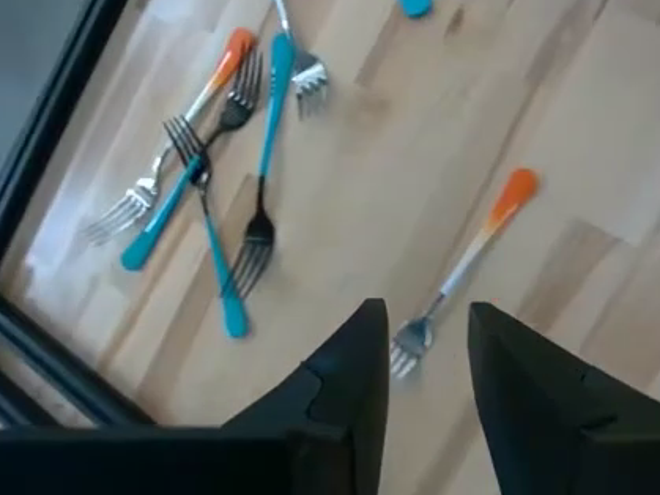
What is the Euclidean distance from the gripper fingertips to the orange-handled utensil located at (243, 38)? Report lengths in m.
0.352 m

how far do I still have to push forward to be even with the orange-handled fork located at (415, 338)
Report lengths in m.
0.199 m

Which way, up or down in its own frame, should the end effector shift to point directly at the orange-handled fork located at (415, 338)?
down

